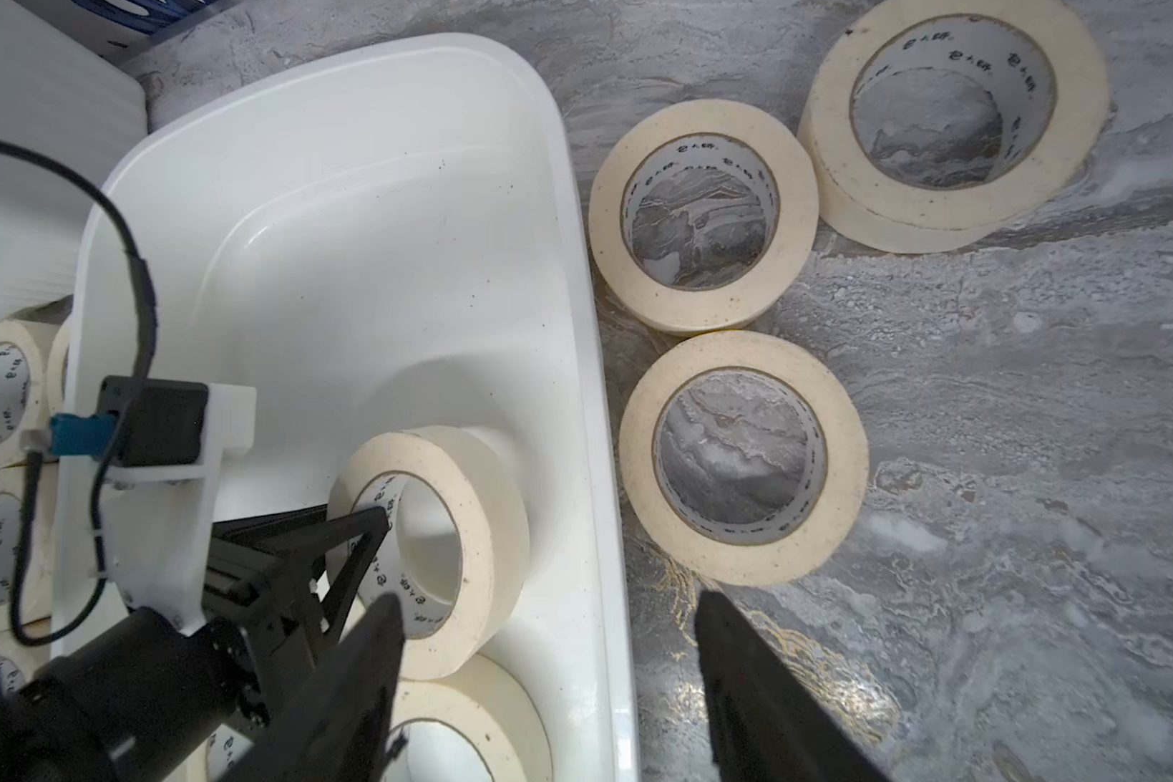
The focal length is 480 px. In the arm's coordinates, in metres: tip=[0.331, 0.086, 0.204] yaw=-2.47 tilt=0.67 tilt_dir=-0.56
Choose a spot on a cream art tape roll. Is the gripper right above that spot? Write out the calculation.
Cream art tape roll: at (984, 28)
Where the gripper would land: (623, 528)
Error right in the image ~ 0.172 m
Error up in the image ~ 0.215 m
Image right, in the arm's axes = (cos(yaw), sin(yaw)) = (cos(-2.47), sin(-2.47)) = (-0.783, -0.622)
Image up, in the arm's axes = (-sin(yaw), cos(yaw)) = (0.622, -0.783)
Move = error right * image right + error up * image up = 0.172 * (-0.783, -0.622) + 0.215 * (0.622, -0.783) = (-0.001, -0.275) m
Target = tip + move = (0.331, 0.086) + (-0.001, -0.275) = (0.330, -0.189) m
Distance to move = sqrt((-0.001)**2 + (-0.275)**2) = 0.275 m
Lined up (within 0.02 m)? 0.275 >= 0.02, so no
